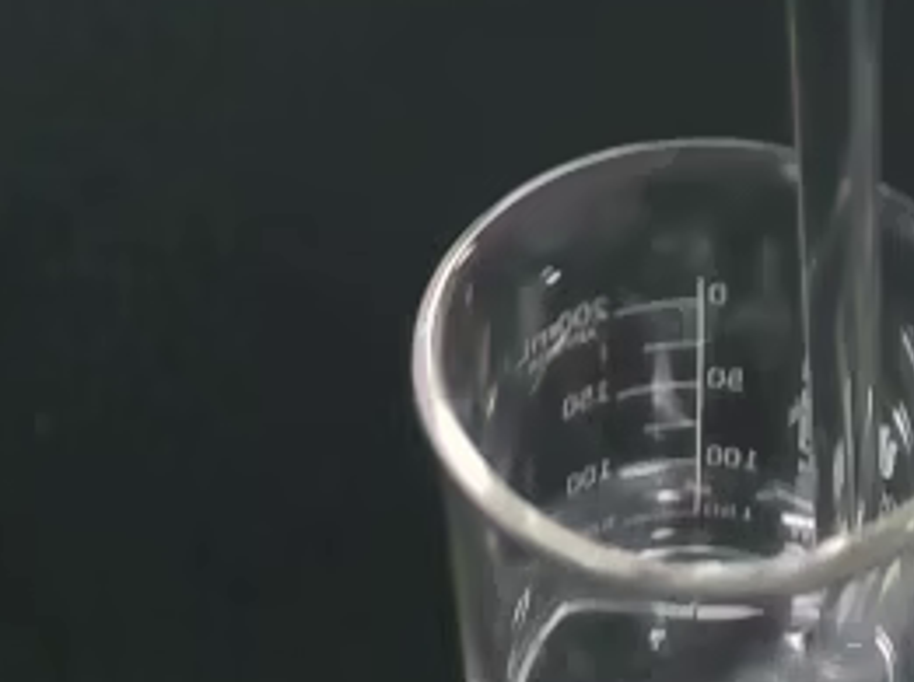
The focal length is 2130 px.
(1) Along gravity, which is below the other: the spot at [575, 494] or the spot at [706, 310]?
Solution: The spot at [575, 494].
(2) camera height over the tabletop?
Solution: 28 cm.
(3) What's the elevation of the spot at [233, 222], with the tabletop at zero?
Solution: 0 cm.
